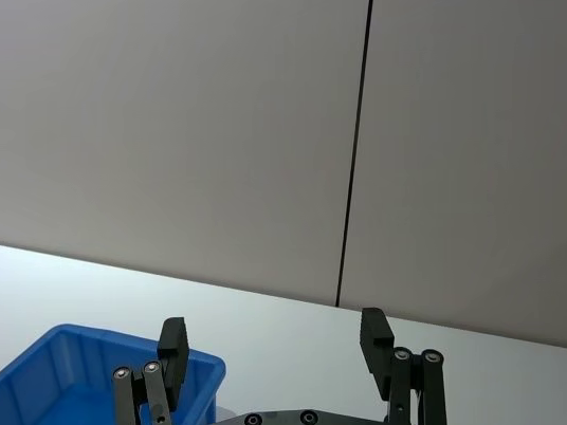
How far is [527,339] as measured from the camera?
1.718 ft

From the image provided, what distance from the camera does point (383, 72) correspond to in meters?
0.46

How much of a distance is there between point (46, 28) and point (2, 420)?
18.63 inches

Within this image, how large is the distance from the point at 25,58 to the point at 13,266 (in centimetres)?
30.7

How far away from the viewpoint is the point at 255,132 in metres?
0.52

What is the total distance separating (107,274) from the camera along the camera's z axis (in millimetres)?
607

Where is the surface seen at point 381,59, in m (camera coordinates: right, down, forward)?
(0.105, -0.165, 0.457)

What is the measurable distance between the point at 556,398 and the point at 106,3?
67.8cm

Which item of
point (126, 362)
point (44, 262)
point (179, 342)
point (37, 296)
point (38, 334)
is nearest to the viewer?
point (179, 342)

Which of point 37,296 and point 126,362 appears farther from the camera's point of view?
point 37,296

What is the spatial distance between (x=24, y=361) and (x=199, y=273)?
29.0 centimetres

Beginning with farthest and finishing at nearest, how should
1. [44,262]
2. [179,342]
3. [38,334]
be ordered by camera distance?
[44,262] → [38,334] → [179,342]

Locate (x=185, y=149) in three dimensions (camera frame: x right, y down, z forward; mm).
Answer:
(-131, -84, 552)

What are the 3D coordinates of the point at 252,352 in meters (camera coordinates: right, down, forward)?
(-0.036, 0.162, 0.476)

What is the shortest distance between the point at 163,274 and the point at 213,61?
12.58 inches

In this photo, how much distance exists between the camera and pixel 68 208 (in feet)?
2.07

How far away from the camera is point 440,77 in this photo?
44.7 cm

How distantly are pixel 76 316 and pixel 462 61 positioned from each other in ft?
1.77

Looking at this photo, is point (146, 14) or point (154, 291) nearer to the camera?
point (146, 14)

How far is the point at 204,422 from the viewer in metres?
0.34

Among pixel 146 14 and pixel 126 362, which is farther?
pixel 146 14

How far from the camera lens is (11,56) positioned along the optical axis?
22.07 inches

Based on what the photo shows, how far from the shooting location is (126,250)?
63.2cm
